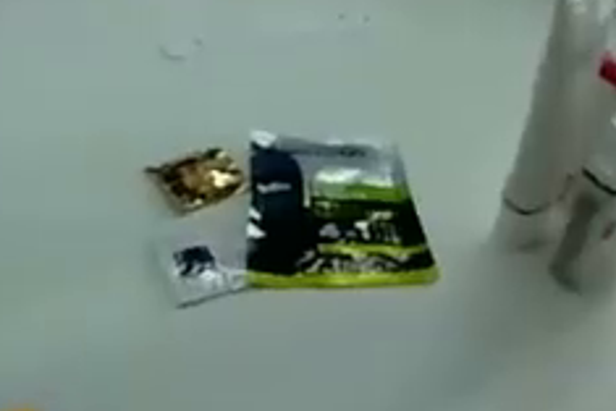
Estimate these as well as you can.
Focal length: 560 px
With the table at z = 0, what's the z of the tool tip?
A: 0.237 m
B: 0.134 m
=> B
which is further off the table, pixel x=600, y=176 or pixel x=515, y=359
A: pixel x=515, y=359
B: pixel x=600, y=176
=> B
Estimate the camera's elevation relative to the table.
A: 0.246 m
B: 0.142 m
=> A
